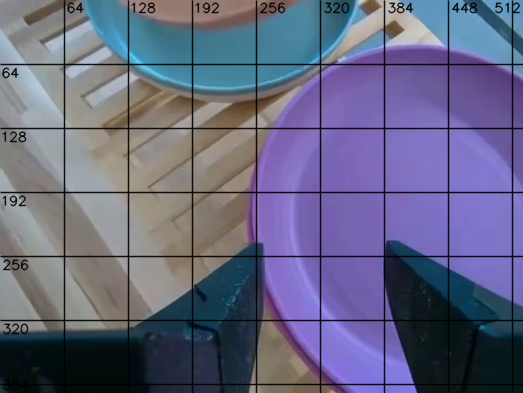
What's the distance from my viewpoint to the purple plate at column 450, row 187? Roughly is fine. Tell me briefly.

Somewhere near 20 centimeters.

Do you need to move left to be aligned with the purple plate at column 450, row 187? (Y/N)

N.

